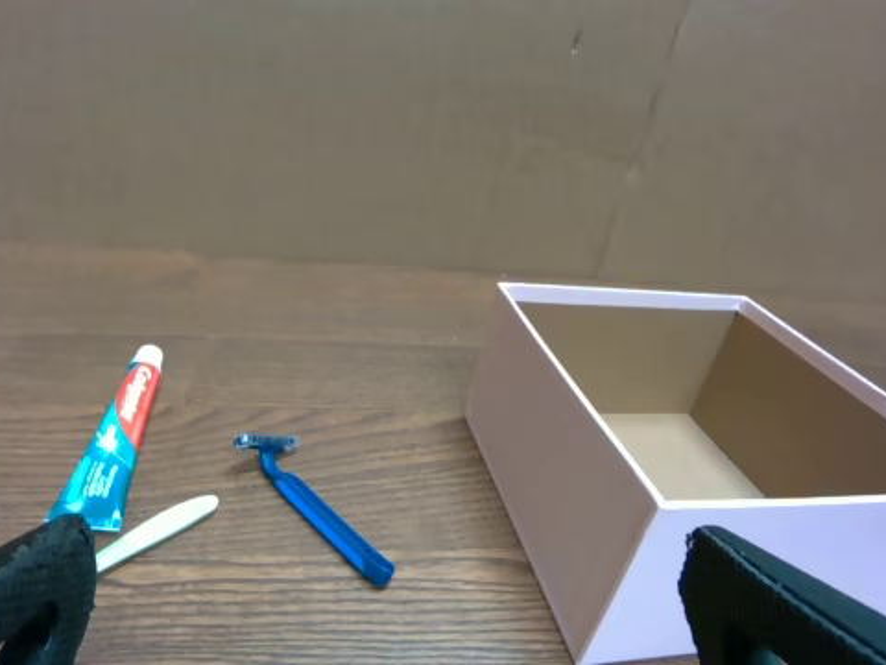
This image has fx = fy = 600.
Q: In a right-to-left scan of the image, is the toothpaste tube met before or after the midpoint?
A: after
Q: A puck slides from the toothpaste tube horizontally toward the left border of the image. Will it go over the image's central vertical line?
A: no
